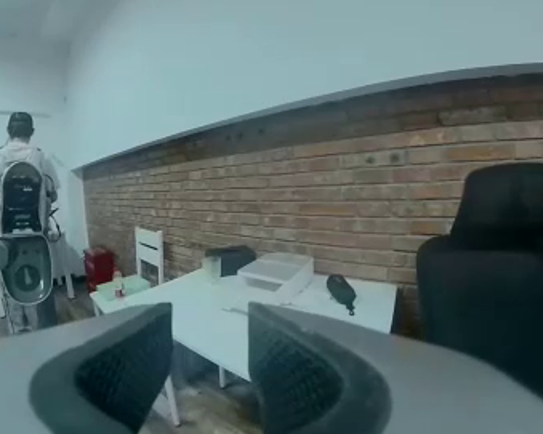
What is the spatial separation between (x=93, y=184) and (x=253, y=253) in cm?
208.6

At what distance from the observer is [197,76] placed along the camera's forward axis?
3.251 feet

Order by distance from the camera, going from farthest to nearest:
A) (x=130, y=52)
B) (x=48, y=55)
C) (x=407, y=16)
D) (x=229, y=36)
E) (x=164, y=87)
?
(x=48, y=55)
(x=130, y=52)
(x=164, y=87)
(x=229, y=36)
(x=407, y=16)

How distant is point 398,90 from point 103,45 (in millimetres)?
2233

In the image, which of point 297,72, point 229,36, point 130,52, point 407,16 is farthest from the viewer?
point 130,52

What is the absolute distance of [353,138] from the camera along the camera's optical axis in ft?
2.85

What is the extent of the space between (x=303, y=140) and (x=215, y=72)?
0.49 meters

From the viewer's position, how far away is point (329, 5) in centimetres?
66.8

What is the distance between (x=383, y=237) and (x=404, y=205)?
13.3cm

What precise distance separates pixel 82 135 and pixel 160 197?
1.31 meters

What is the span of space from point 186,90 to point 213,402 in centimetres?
160.8

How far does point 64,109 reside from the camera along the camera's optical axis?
2.02 meters

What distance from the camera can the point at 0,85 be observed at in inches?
53.45

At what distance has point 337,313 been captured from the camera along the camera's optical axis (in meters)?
0.72

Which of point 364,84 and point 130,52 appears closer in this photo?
point 364,84

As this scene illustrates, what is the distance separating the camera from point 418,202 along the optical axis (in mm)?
799

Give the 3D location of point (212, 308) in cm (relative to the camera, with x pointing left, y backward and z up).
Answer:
(18.0, -74.6, -29.7)

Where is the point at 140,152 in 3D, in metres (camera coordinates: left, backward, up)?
(0.942, -1.537, 0.461)

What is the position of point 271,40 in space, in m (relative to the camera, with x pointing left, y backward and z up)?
(-0.030, -0.793, 0.664)

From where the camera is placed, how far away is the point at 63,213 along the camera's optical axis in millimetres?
2123

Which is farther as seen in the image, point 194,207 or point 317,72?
point 194,207

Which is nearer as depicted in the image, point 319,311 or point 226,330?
point 226,330

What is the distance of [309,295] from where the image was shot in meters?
0.84
